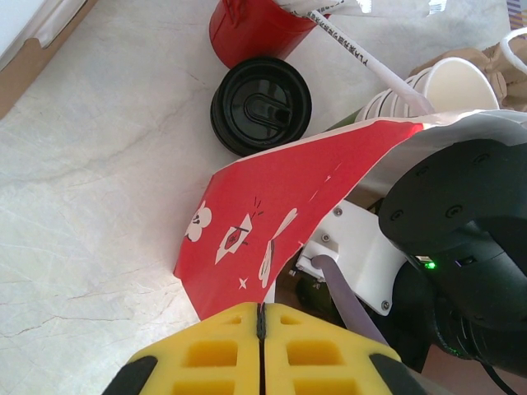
1. In standard image coordinates, where y grows downward, which of the black lid near column 260, row 107 or the red cup near column 248, row 29 has the larger y value?
the black lid
2. Annotating this image, I draw a line starting at the gripper and ending at the white cup near column 454, row 85. Does it head left or right?
right
3. After mirroring the image top-to-bottom, which would appear higher, the red cup near column 248, row 29 or the black lid near column 260, row 107?
the black lid
4. Going left to right through the image, is the black lid near column 260, row 107 the first of the black lid near column 260, row 107 and the white cup near column 454, row 85 you would count?
yes
